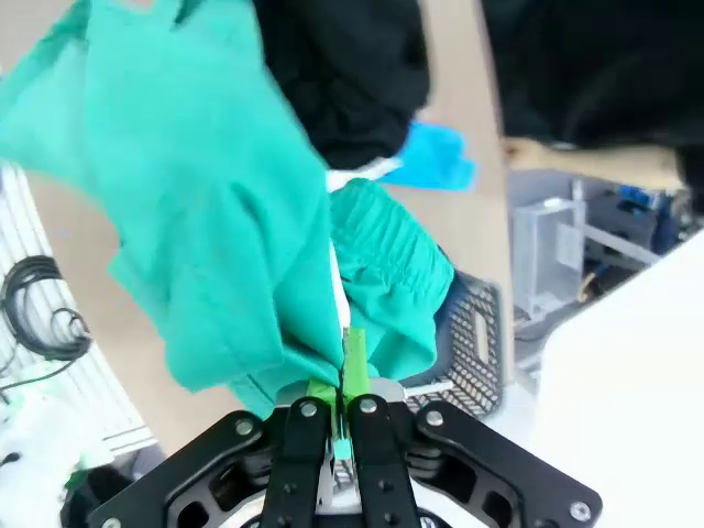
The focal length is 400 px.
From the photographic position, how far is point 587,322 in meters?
0.781

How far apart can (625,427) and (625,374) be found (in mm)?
234

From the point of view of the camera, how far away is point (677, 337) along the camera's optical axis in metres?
0.910

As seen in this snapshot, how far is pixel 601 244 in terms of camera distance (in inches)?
71.60

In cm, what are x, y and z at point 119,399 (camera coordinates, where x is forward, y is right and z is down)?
(58.3, -41.0, 22.3)

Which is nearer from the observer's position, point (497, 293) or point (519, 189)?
point (497, 293)

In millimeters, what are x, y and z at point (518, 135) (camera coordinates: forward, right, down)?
(642, 287, -239)

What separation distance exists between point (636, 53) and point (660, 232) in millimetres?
1813

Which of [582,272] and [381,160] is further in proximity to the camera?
[582,272]

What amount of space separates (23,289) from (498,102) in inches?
34.03

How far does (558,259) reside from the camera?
5.858 ft

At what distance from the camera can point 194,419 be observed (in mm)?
495

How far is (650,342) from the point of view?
827 mm

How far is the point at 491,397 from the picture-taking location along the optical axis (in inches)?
20.51

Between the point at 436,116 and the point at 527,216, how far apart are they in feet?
4.467

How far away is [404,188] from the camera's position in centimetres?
49.5

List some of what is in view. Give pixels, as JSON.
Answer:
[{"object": "emerald green elastic-waisted cloth garment", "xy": [210, 220]}]

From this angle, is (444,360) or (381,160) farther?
(444,360)
